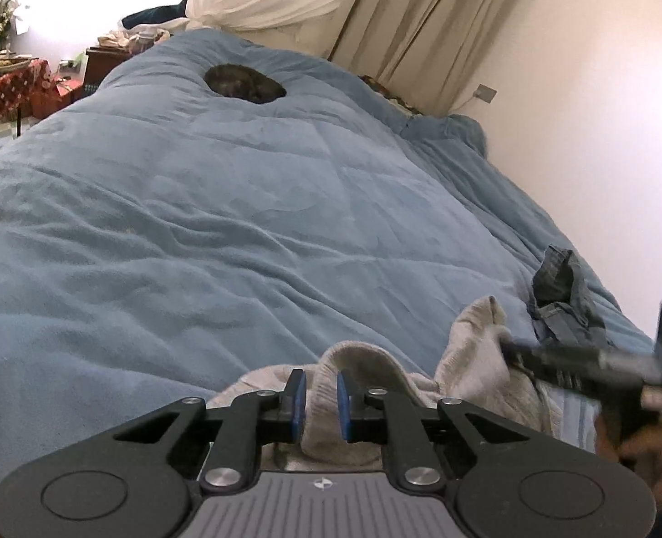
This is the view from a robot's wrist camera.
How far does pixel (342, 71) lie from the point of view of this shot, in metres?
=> 1.418 m
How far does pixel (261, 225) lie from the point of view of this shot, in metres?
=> 0.412 m
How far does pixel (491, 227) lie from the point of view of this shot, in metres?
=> 0.982 m
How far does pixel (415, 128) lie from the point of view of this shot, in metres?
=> 1.546 m
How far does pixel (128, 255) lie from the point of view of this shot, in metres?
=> 0.287 m
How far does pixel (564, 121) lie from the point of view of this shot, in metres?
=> 1.101 m
